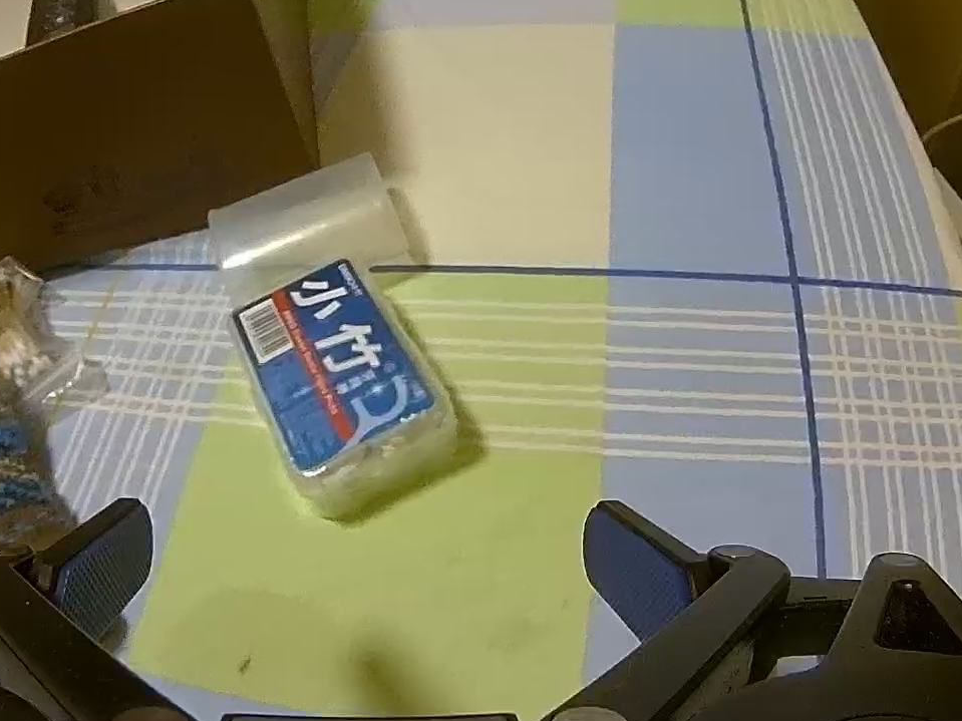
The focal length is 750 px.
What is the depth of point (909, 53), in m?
0.612
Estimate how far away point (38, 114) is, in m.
0.280
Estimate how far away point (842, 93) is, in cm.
30.8
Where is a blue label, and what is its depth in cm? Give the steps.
Pixel: (339, 380)
Endpoints: (264, 395), (392, 330)
Size in the image = √((392 - 264)² + (395 - 330)²) = 144 px
Real size ≈ 4.8 cm
Distance from the camera = focal length · real size / size in the image = 750 · 4.8 / 144 = 25.0 cm
